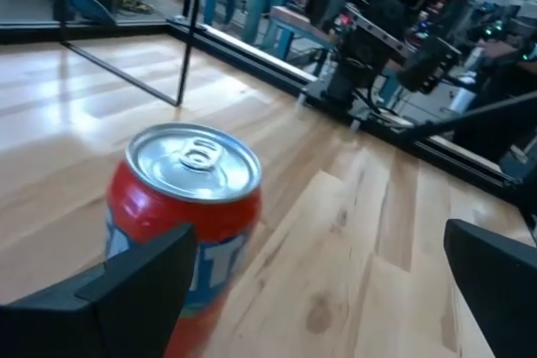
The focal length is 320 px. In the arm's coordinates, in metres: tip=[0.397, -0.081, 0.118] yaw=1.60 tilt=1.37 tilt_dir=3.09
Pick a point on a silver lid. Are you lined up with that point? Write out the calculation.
Silver lid: pixel (196, 159)
Where the gripper would land if lowered vertically: below the picture
Offset right in the picture ≈ -0.050 m
Offset up in the picture ≈ 0.035 m
Picture right, in the arm's axes = (cos(yaw), sin(yaw)) = (cos(1.60), sin(1.60)) = (-0.029, 1.000)
Picture up, in the arm's axes = (-sin(yaw), cos(yaw)) = (-1.000, -0.029)
Move = offset right * picture right + offset up * picture up = -0.050 * (-0.029, 1.000) + 0.035 * (-1.000, -0.029) = (-0.034, -0.051) m
Goal = tip + move = (0.397, -0.081) + (-0.034, -0.051) = (0.363, -0.132) m
Length of the move = sqrt((-0.034)^2 + (-0.051)^2) = 0.061 m
Lined up (within 0.02 m)? 0.061 >= 0.02, so no
